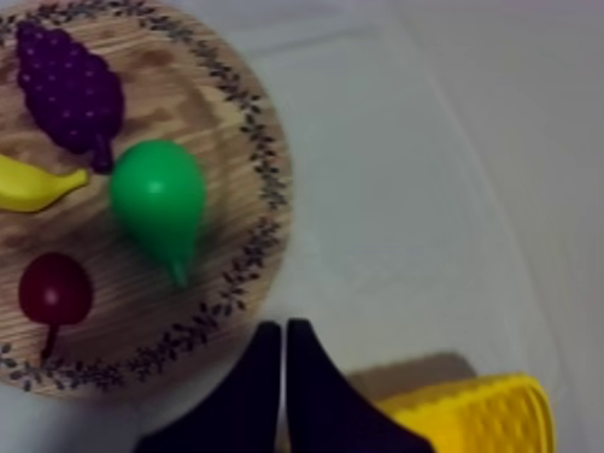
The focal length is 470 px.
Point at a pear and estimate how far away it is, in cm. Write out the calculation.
Location: (160, 200)
Edges: (123, 154), (198, 235)
Span in pixels = sqrt((198 - 123)**2 + (235 - 154)**2) = 110 px
Actual span ~ 6.8 cm
Distance = focal length * actual span / span in pixels = 470 * 6.8 / 110 = 29.1 cm
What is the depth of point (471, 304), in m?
0.418
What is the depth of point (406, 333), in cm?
38.3
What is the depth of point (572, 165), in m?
0.390
